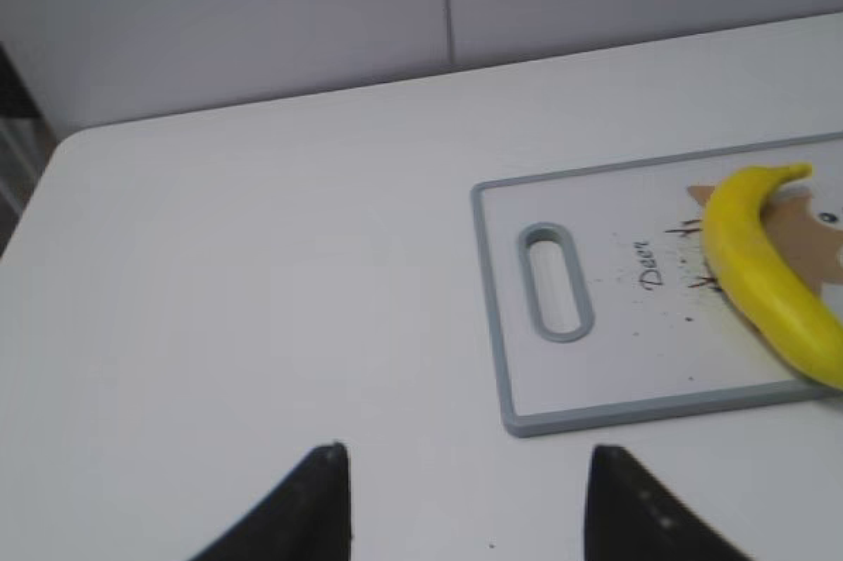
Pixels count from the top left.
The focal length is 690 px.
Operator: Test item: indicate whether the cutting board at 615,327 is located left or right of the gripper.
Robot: right
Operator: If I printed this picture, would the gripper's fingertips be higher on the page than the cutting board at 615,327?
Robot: no
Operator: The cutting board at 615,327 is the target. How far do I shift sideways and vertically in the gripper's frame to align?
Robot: right: 9.7 centimeters and down: 8.8 centimeters
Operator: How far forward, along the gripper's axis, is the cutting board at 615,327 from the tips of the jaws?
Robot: 30.4 centimeters
